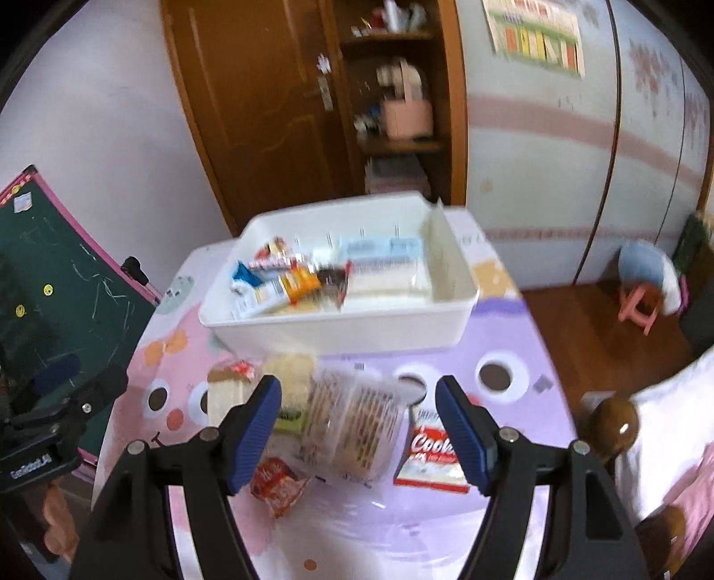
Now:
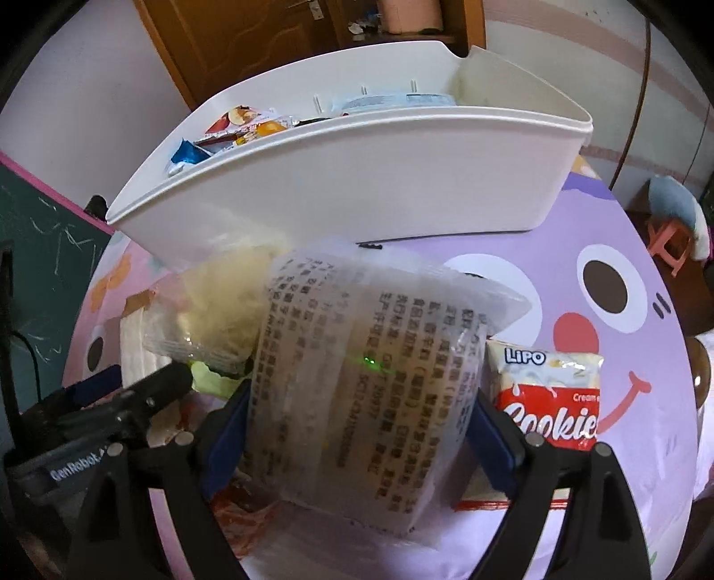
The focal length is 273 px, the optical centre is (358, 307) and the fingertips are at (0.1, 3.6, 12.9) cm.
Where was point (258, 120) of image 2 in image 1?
[290, 254]
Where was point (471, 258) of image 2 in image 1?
[412, 365]
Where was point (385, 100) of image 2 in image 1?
[375, 247]
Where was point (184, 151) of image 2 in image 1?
[241, 272]
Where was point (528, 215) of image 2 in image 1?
[446, 342]
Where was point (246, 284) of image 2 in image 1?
[300, 377]
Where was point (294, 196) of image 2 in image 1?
[322, 335]
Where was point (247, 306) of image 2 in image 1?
[302, 387]
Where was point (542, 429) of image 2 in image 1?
[436, 446]
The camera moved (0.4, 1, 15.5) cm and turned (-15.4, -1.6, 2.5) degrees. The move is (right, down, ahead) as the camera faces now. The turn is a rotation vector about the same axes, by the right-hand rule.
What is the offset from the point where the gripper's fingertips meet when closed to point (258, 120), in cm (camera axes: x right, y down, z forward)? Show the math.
In image 1: (290, 254)
Lens distortion: too large to triangulate
Depth ≈ 21.1 cm
Right of the camera ≈ -10.0 cm
Down from the camera ≈ -18.6 cm
Offset = (right, down, depth) - fingertips = (-10.0, -18.6, 21.1) - (0.1, 3.6, 12.9) = (-10.1, -22.2, 8.2) cm
Between the fingers? no
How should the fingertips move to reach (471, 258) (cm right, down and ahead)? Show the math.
In image 1: (412, 365)
Lens distortion: too large to triangulate
Depth ≈ 14.9 cm
Right of the camera ≈ 6.6 cm
Down from the camera ≈ -2.9 cm
Offset = (right, down, depth) - fingertips = (6.6, -2.9, 14.9) - (0.1, 3.6, 12.9) = (6.5, -6.5, 2.0) cm
Between the fingers? no
